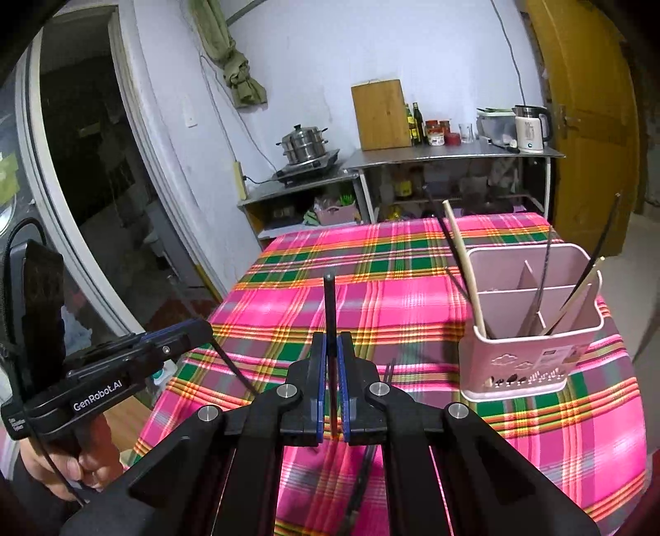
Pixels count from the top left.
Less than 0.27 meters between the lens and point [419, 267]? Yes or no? No
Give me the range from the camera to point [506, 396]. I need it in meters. ~0.212 meters
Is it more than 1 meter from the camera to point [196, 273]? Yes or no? Yes
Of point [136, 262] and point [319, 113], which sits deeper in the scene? Point [136, 262]
